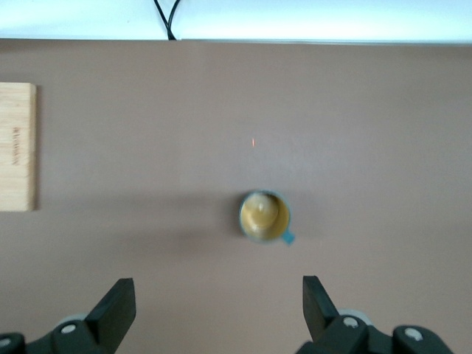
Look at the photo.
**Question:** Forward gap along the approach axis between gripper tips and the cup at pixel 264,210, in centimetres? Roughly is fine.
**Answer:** 37 centimetres

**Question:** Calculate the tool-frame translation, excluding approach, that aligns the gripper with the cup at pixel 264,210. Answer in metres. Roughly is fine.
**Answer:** Right: 0.06 metres / down: 0.04 metres

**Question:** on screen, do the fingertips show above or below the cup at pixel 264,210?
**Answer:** Below

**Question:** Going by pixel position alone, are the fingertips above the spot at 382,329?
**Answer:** Yes

